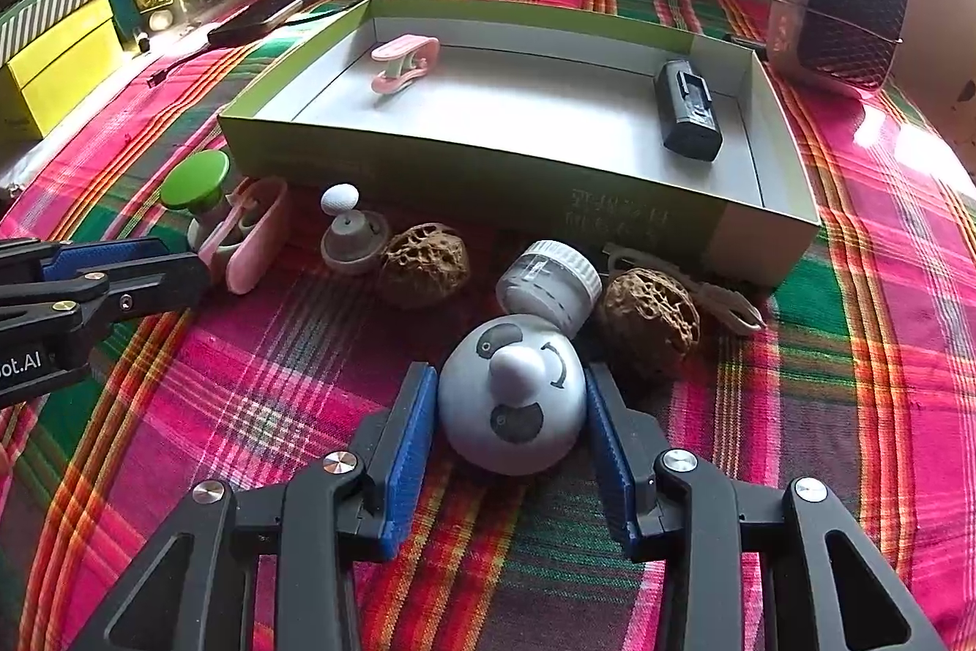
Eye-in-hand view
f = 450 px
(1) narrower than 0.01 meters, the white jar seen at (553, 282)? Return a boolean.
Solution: false
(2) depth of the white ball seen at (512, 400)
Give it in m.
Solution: ~0.10 meters
